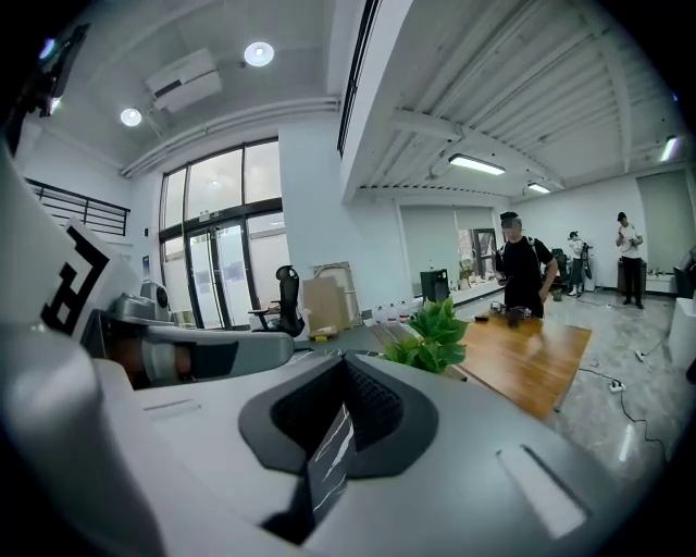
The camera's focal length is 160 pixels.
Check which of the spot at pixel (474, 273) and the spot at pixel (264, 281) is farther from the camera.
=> the spot at pixel (474, 273)
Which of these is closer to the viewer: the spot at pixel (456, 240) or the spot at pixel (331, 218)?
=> the spot at pixel (331, 218)
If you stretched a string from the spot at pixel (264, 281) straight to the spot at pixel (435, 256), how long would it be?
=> 13 ft
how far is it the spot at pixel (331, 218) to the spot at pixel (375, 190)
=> 4 ft
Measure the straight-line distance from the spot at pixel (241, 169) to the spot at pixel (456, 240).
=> 18 ft
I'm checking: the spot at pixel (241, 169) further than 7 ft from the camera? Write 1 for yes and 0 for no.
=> 1
